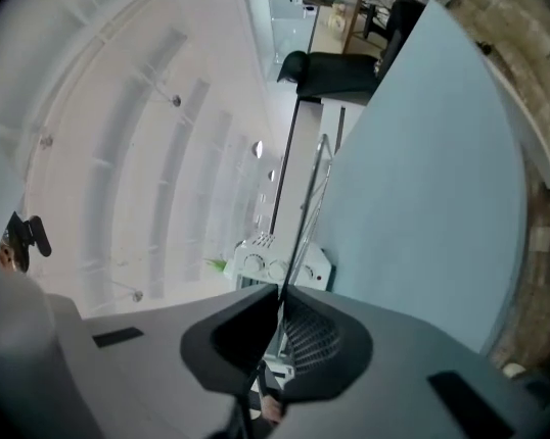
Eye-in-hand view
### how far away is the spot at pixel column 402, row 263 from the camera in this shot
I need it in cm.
15.5

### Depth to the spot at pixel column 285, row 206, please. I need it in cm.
86.7

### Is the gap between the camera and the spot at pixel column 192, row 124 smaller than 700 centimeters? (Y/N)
Y

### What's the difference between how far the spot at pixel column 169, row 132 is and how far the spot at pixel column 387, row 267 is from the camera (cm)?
236.7

